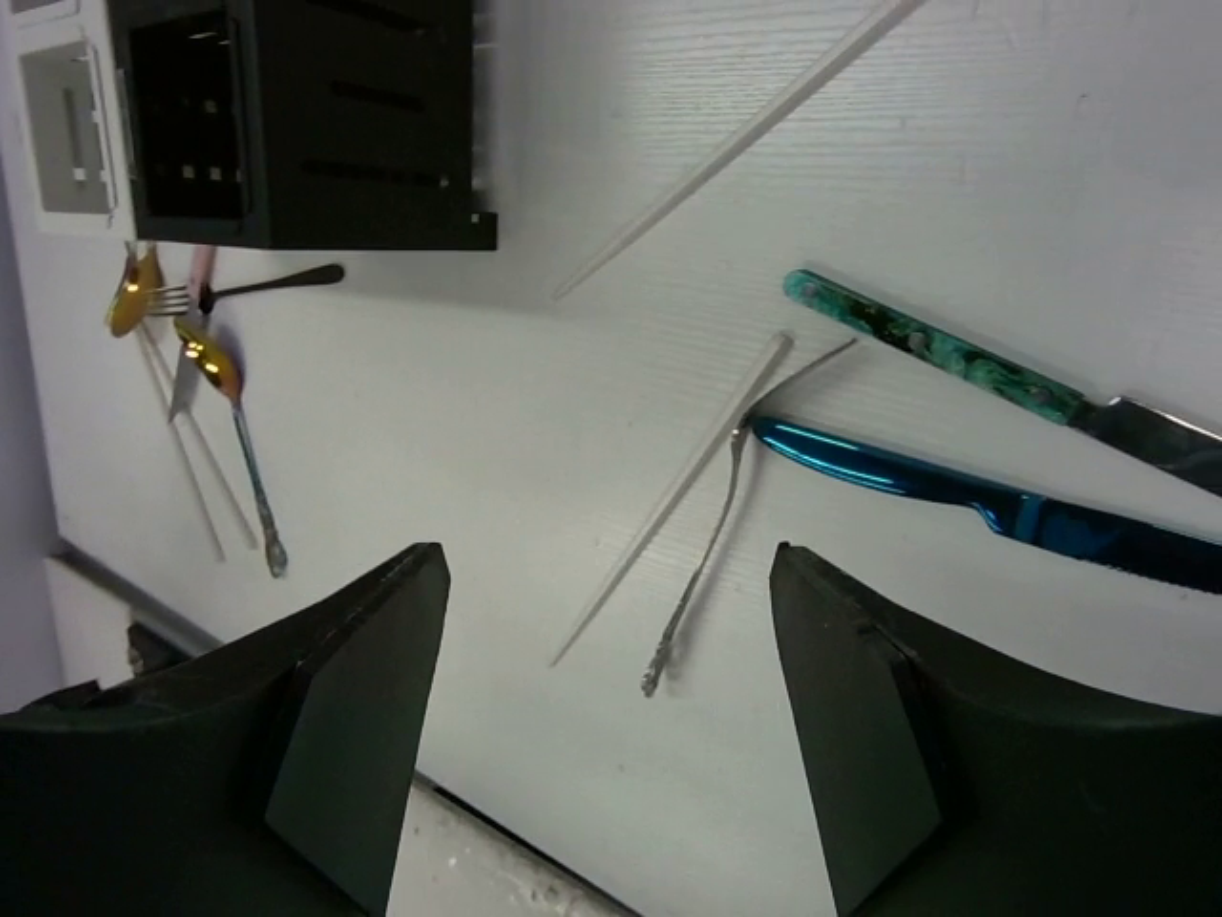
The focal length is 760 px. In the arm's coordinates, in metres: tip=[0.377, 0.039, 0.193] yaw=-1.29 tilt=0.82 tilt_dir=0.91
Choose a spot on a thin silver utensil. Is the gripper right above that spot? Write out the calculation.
Thin silver utensil: pixel (703, 562)
Going straight down, the gripper lands at: (863, 418)
Error right in the picture ~ -0.068 m
Error up in the picture ~ -0.074 m
Picture right, in the arm's axes = (cos(yaw), sin(yaw)) = (cos(-1.29), sin(-1.29)) = (0.277, -0.961)
Picture up, in the arm's axes = (-sin(yaw), cos(yaw)) = (0.961, 0.277)
Move = error right * picture right + error up * picture up = -0.068 * (0.277, -0.961) + (-0.074) * (0.961, 0.277) = (-0.090, 0.045) m
Target = tip + move = (0.377, 0.039) + (-0.090, 0.045) = (0.287, 0.084) m
Distance to move = sqrt((-0.090)**2 + 0.045**2) = 0.101 m
Lined up (within 0.02 m)? 0.101 >= 0.02, so no
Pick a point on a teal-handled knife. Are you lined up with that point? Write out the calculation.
Teal-handled knife: pixel (936, 352)
Going straight down, the gripper lands at: (863, 418)
Error right in the picture ~ 0.027 m
Error up in the picture ~ 0.028 m
Picture right, in the arm's axes = (cos(yaw), sin(yaw)) = (cos(-1.29), sin(-1.29)) = (0.277, -0.961)
Picture up, in the arm's axes = (-sin(yaw), cos(yaw)) = (0.961, 0.277)
Move = error right * picture right + error up * picture up = 0.027 * (0.277, -0.961) + 0.028 * (0.961, 0.277) = (0.034, -0.018) m
Target = tip + move = (0.377, 0.039) + (0.034, -0.018) = (0.411, 0.021) m
Distance to move = sqrt(0.034**2 + (-0.018)**2) = 0.038 m
Lined up (within 0.02 m)? 0.038 >= 0.02, so no
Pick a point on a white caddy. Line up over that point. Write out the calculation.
White caddy: pixel (67, 125)
Going straight down, the gripper lands at: (863, 418)
Error right in the picture ~ -0.386 m
Error up in the picture ~ 0.138 m
Picture right, in the arm's axes = (cos(yaw), sin(yaw)) = (cos(-1.29), sin(-1.29)) = (0.277, -0.961)
Picture up, in the arm's axes = (-sin(yaw), cos(yaw)) = (0.961, 0.277)
Move = error right * picture right + error up * picture up = -0.386 * (0.277, -0.961) + 0.138 * (0.961, 0.277) = (0.026, 0.409) m
Target = tip + move = (0.377, 0.039) + (0.026, 0.409) = (0.403, 0.448) m
Distance to move = sqrt(0.026**2 + 0.409**2) = 0.410 m
Lined up before the move (within 0.02 m)? 0.410 >= 0.02, so no
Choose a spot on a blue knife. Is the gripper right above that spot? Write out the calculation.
Blue knife: pixel (955, 493)
Going straight down, the gripper lands at: (863, 418)
Error right in the picture ~ 0.037 m
Error up in the picture ~ -0.025 m
Picture right, in the arm's axes = (cos(yaw), sin(yaw)) = (cos(-1.29), sin(-1.29)) = (0.277, -0.961)
Picture up, in the arm's axes = (-sin(yaw), cos(yaw)) = (0.961, 0.277)
Move = error right * picture right + error up * picture up = 0.037 * (0.277, -0.961) + (-0.025) * (0.961, 0.277) = (-0.014, -0.042) m
Target = tip + move = (0.377, 0.039) + (-0.014, -0.042) = (0.363, -0.003) m
Distance to move = sqrt((-0.014)**2 + (-0.042)**2) = 0.044 m
Lined up (within 0.02 m)? 0.044 >= 0.02, so no
